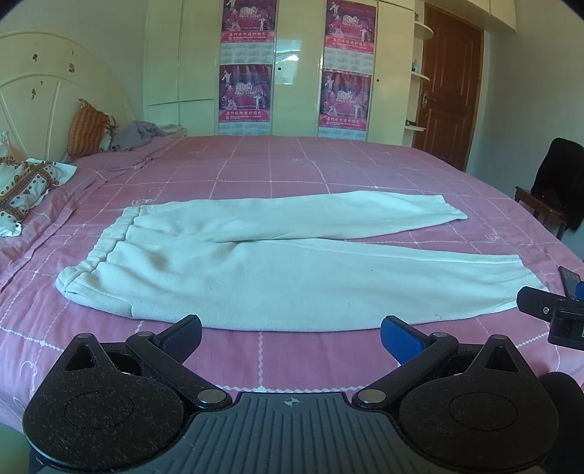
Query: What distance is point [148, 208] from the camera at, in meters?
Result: roughly 0.553 meters
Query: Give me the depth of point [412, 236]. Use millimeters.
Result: roughly 531 millimeters
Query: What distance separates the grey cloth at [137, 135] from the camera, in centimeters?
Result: roughly 111.9 centimeters
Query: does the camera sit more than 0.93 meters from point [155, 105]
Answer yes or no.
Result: yes
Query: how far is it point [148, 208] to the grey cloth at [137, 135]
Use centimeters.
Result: roughly 87.3 centimeters
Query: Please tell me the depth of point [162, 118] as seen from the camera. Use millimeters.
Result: roughly 1761 millimeters
